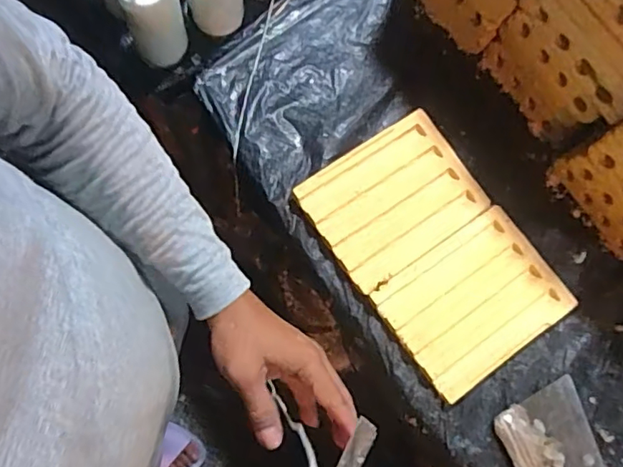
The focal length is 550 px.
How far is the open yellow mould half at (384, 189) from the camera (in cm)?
72.0
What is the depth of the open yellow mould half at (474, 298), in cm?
68.6
